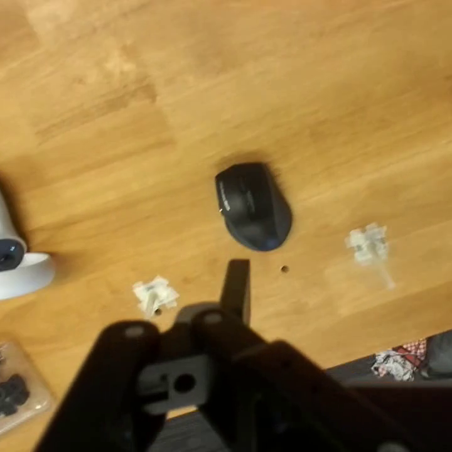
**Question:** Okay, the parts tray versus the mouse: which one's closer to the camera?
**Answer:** mouse

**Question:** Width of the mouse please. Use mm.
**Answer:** 67

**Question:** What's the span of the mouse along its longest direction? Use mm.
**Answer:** 99

